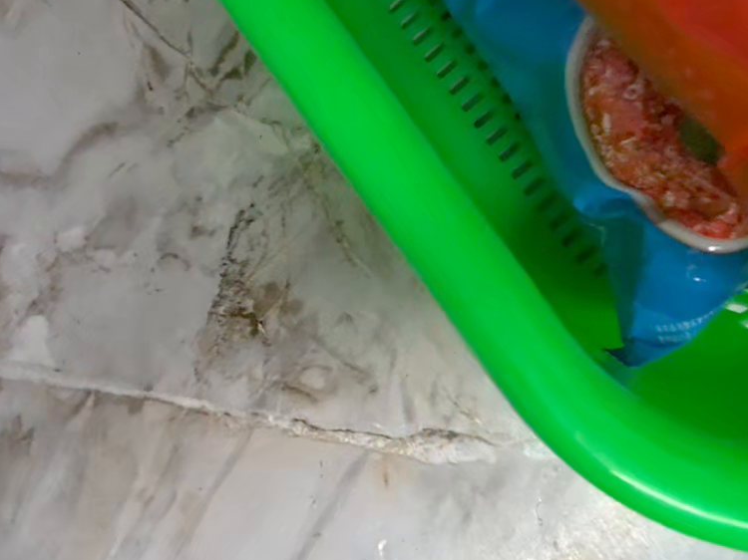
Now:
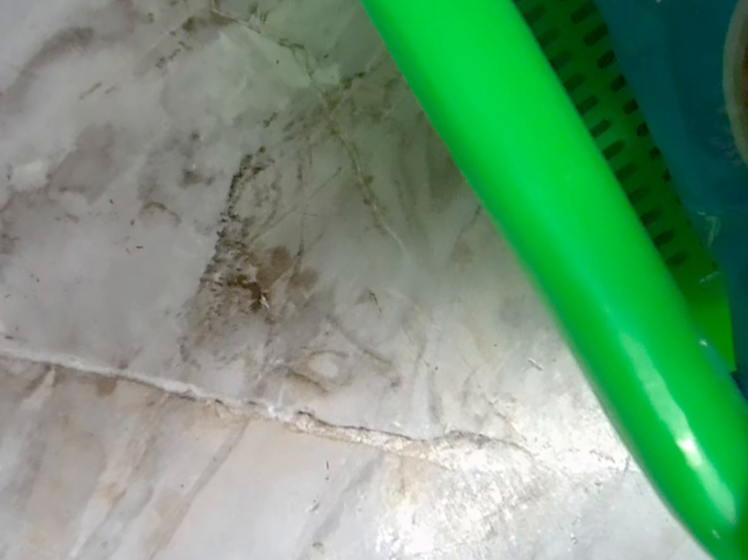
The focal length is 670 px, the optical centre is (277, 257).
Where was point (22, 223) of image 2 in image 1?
[66, 277]
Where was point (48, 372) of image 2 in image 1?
[89, 396]
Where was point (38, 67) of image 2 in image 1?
[76, 154]
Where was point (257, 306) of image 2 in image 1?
[255, 332]
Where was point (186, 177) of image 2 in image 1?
[193, 232]
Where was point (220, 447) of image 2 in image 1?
[231, 453]
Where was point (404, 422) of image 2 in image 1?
[383, 424]
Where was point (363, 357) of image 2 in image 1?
[344, 369]
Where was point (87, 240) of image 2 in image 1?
[117, 287]
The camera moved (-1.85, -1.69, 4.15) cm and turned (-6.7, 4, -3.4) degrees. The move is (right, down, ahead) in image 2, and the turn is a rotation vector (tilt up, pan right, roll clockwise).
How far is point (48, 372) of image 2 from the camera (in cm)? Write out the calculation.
In image 1: (89, 396)
Lens distortion: small, but non-square pixels can throw off triangulation
Depth ≈ 19.1 cm
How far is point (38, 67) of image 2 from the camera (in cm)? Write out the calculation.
In image 1: (76, 154)
Lens distortion: small, but non-square pixels can throw off triangulation
Depth ≈ 18.4 cm
